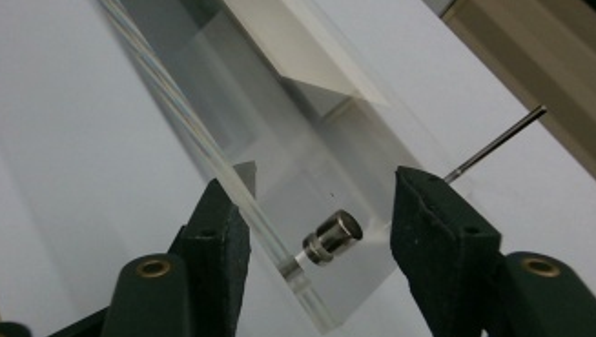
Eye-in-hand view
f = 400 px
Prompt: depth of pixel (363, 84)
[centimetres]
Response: about 29.9 centimetres

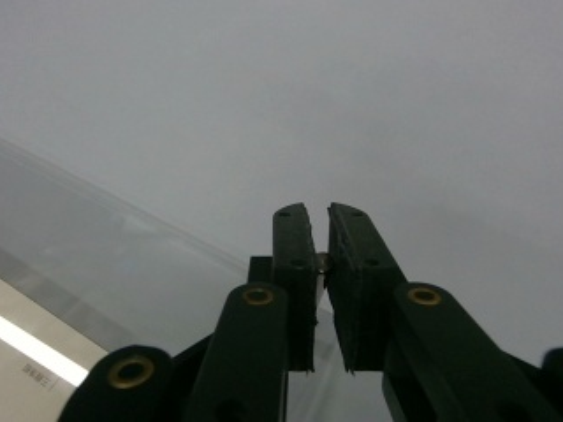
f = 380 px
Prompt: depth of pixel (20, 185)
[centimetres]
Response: about 18.1 centimetres

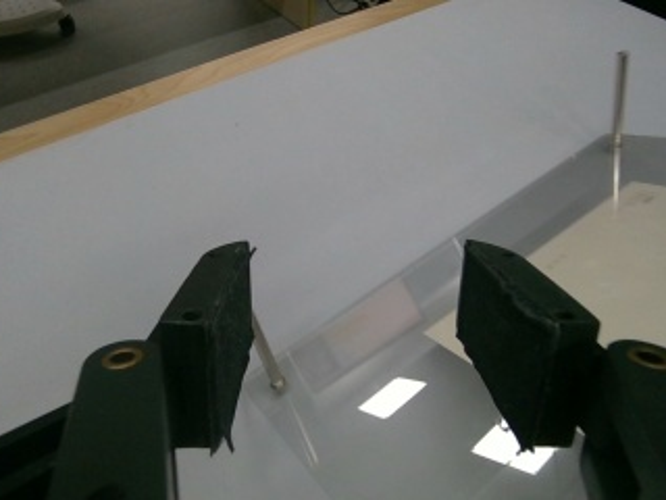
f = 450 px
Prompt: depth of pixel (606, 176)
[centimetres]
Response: about 33.3 centimetres

